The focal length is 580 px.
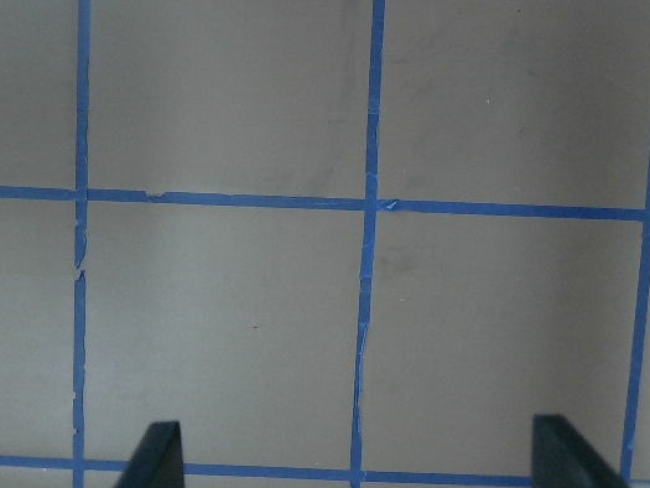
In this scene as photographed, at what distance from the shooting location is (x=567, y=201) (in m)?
0.49

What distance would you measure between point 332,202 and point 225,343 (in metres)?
0.15

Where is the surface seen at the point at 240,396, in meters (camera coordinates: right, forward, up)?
(-0.073, 0.499, -0.132)

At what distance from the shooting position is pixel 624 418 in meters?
0.51

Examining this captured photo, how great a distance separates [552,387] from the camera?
1.653 ft

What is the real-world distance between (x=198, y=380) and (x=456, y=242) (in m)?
0.25

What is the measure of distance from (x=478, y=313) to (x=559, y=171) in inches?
5.38

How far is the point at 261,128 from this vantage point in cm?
47.3

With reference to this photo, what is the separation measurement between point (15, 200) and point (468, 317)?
1.297 feet

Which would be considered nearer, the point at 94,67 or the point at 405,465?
the point at 94,67

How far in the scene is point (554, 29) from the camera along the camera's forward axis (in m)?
0.47

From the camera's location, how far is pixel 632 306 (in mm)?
497

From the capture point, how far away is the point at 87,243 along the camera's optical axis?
481 mm

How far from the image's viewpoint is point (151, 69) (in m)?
0.47

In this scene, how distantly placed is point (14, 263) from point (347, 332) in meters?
0.29

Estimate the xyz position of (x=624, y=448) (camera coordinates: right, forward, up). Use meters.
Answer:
(0.261, 0.512, -0.178)

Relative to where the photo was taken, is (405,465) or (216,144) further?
(405,465)

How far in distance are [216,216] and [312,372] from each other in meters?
0.16

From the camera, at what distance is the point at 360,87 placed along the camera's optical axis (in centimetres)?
47.1

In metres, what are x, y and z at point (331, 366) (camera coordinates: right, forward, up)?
(0.005, 0.498, -0.105)

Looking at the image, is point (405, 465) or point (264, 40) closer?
point (264, 40)
